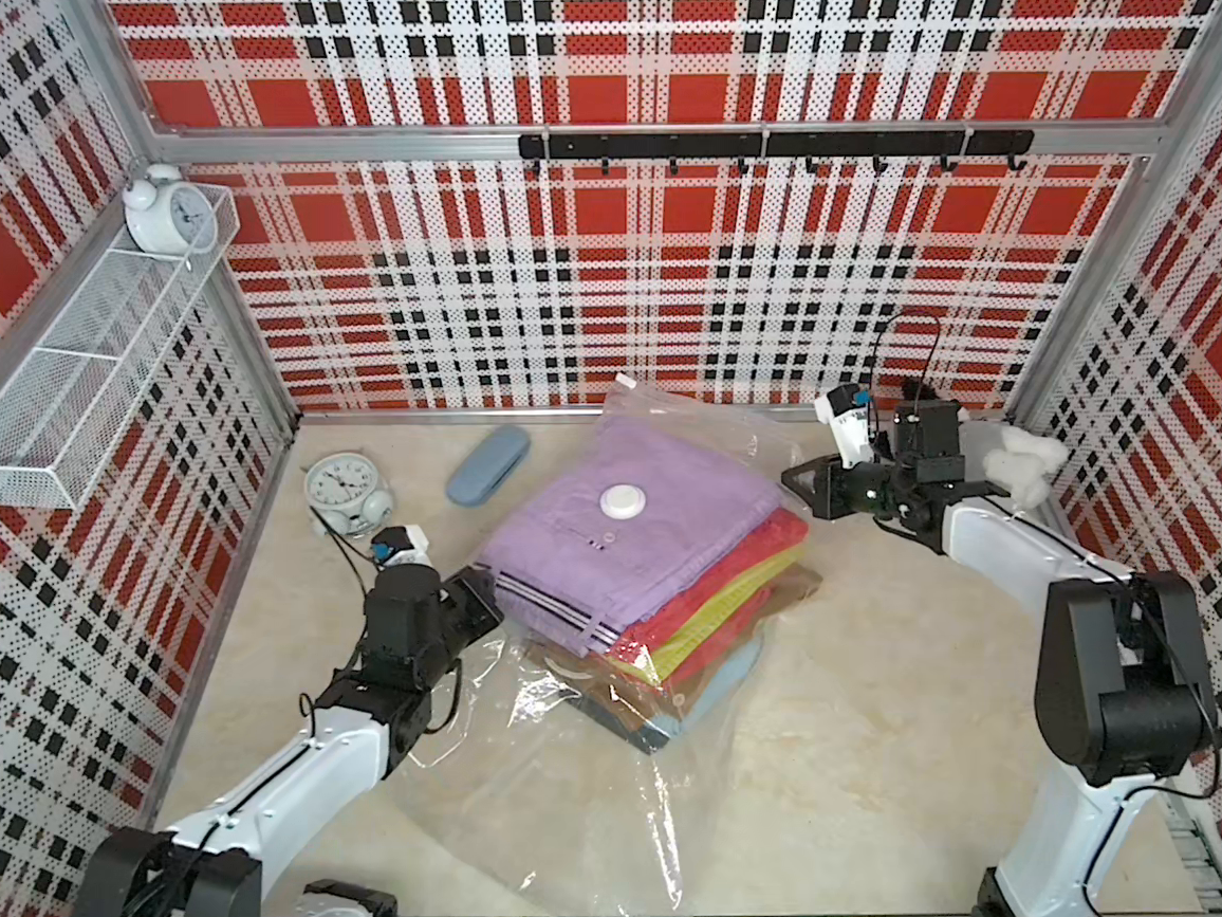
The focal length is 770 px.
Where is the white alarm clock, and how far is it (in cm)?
(172, 216), 81.7 cm
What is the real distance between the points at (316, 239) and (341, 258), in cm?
3.9
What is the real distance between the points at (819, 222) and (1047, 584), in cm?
63.7
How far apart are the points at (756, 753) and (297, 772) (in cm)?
53.6
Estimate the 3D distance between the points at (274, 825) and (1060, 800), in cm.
55.1
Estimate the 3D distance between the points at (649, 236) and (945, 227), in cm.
39.3
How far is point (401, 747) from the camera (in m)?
0.639
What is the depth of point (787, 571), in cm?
94.7
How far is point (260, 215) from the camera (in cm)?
100.7
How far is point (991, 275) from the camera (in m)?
1.096
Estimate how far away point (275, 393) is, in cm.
120.0
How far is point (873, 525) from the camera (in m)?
0.876
